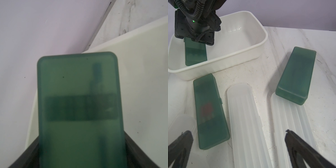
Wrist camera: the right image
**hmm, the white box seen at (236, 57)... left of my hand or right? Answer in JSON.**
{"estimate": "left"}

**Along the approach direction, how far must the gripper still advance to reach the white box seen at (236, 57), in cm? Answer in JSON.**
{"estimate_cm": 25.3}

